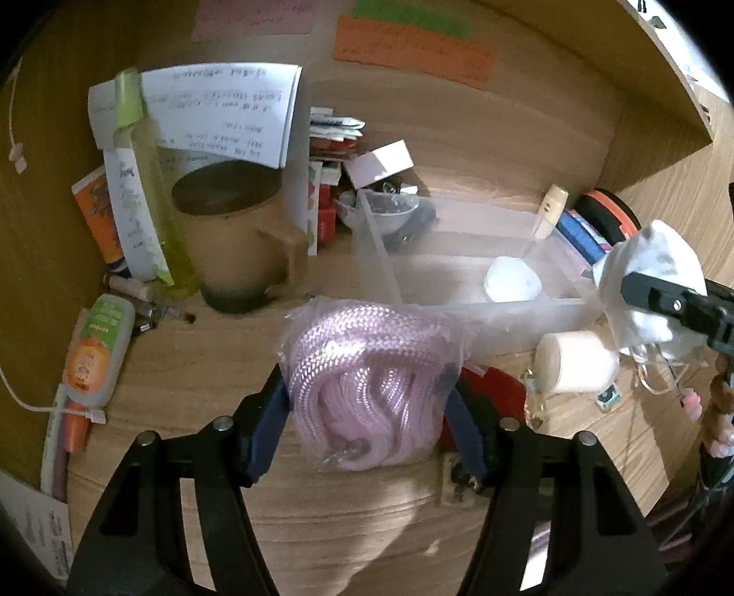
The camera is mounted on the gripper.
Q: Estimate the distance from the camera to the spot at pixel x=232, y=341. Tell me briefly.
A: 217 mm or so.
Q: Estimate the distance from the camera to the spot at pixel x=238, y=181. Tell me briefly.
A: 181 mm or so.
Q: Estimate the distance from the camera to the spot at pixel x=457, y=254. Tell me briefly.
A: 347 mm or so.
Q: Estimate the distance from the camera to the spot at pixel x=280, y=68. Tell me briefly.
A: 116 mm or so.
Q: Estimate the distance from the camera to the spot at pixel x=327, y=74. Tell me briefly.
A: 258 mm or so.
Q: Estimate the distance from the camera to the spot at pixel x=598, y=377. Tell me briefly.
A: 176 mm or so.
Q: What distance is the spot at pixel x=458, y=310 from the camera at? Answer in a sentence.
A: I'd say 171 mm.
